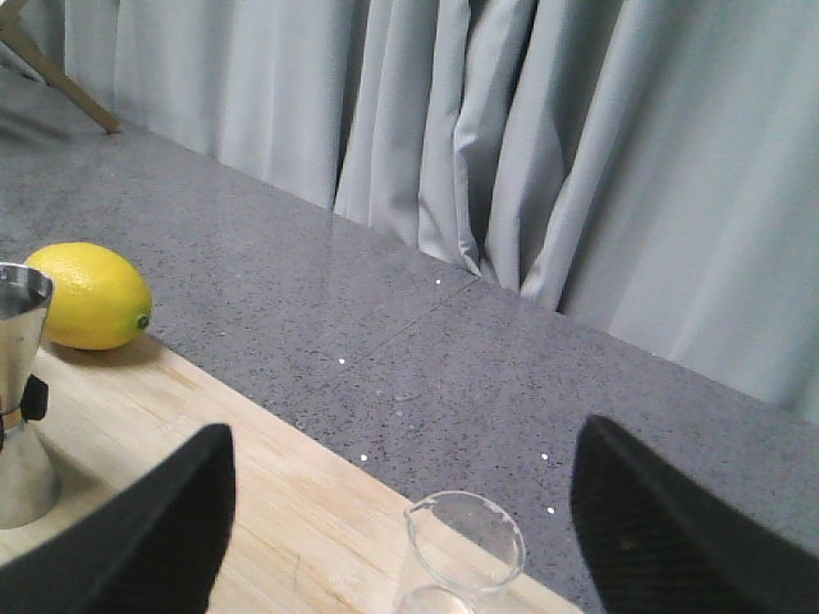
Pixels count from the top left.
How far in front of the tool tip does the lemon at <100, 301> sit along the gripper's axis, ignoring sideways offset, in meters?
0.253 meters
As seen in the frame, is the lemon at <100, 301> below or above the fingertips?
above
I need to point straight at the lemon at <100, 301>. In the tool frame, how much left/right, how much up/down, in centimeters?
18.3 centimeters to the left / 6.5 centimeters down
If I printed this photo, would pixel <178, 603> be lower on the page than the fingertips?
yes
